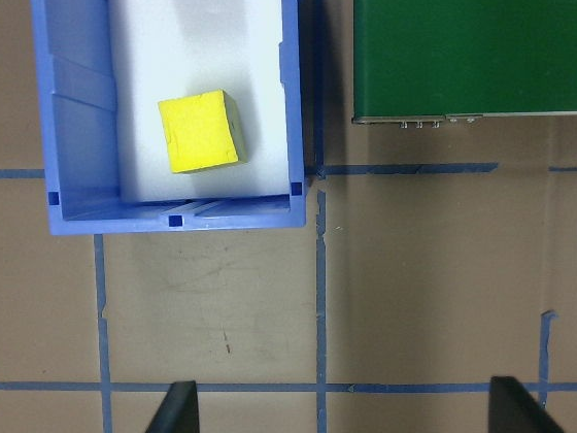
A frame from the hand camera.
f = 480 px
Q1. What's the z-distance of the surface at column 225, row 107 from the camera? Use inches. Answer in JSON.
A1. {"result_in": 16}

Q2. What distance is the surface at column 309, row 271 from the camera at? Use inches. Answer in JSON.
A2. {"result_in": 20}

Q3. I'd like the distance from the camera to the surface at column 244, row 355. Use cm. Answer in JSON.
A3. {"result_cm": 53}

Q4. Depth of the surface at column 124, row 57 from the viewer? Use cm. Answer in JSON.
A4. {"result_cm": 47}

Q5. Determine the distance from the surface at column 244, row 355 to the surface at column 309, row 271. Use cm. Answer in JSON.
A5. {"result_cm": 12}

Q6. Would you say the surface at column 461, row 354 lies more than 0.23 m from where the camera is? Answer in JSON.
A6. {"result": true}

